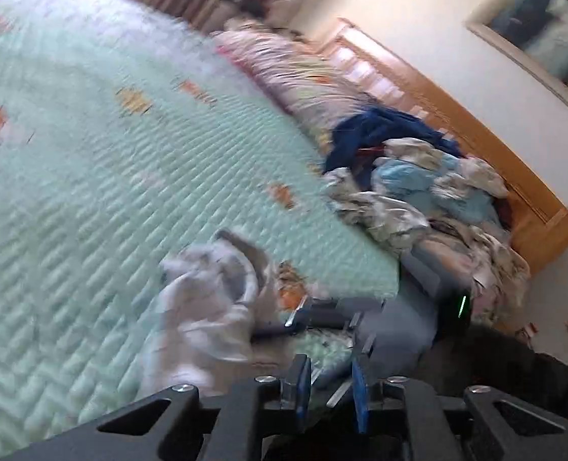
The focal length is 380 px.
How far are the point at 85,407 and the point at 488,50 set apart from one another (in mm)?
2097

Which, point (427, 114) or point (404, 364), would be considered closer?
point (404, 364)

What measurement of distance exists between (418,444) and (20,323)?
290mm

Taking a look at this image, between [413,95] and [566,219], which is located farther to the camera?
[413,95]

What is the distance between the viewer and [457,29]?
170.4 cm

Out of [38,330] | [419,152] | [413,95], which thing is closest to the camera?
[38,330]

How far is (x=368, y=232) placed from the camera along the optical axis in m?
0.958

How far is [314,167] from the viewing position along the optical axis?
1.127 m

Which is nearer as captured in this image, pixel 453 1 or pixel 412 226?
pixel 412 226

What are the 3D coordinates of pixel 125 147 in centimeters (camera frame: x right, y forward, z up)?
(-24.0, 52.7, 12.8)

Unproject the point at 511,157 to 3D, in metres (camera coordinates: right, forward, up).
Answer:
(0.934, 1.366, 0.333)

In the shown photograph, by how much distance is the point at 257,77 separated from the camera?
5.108 feet

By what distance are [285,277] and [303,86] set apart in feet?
3.564

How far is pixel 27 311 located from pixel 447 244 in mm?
999

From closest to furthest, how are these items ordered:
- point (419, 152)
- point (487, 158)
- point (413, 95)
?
point (419, 152) < point (487, 158) < point (413, 95)

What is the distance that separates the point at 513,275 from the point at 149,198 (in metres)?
1.029

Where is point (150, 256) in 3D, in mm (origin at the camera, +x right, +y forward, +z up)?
(-147, 399, -26)

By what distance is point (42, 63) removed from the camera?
20.97 inches

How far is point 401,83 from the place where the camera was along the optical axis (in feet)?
5.745

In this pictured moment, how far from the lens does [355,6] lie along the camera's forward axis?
2.153 meters

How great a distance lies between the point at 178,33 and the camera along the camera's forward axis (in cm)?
137.9

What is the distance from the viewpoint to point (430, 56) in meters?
1.793

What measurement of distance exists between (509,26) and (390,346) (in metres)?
2.030
